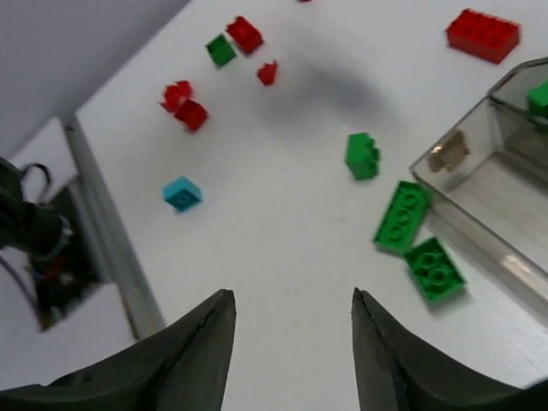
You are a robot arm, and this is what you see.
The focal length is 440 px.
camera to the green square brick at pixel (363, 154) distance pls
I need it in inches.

About 15.9 in.

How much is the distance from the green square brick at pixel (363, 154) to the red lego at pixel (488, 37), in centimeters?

The distance is about 16.1 cm.

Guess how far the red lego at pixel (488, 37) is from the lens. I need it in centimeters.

Around 40.8 cm.

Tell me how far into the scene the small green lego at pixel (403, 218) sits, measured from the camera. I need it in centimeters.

Looks like 38.4 cm.

